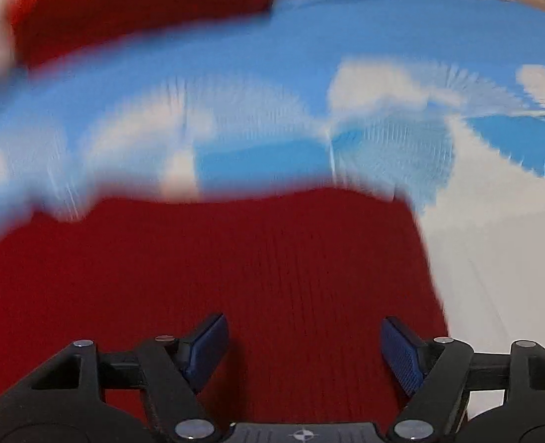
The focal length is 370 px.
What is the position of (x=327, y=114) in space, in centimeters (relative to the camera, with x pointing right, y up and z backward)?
(5.4, 10.9, -36.3)

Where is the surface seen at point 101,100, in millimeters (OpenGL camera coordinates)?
(-251, 175, -480)

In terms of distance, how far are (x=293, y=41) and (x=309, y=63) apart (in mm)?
106

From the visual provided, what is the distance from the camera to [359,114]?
358 mm

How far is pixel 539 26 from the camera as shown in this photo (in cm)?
59.2

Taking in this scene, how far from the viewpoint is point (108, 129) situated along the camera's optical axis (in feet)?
1.34

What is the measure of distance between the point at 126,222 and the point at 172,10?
61.1cm

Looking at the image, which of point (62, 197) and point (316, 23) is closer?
point (62, 197)

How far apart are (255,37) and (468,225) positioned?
19.03 inches

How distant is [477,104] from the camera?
0.36m

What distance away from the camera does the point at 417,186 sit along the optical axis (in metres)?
0.28

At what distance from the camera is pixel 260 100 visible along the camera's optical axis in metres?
0.40

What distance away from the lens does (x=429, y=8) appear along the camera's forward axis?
0.65m

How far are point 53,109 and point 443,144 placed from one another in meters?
0.55

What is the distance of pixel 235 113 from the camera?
38.6 cm

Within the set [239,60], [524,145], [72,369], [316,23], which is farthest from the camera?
[316,23]

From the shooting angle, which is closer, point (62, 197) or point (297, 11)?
point (62, 197)

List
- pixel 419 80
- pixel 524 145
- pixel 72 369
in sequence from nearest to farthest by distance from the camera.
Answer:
pixel 72 369, pixel 524 145, pixel 419 80

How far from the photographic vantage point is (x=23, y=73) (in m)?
0.69

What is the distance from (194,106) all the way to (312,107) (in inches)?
5.45

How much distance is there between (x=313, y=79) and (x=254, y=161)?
172 millimetres

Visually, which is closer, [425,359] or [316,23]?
[425,359]

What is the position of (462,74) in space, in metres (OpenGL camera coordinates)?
(0.244, 0.198, -0.416)
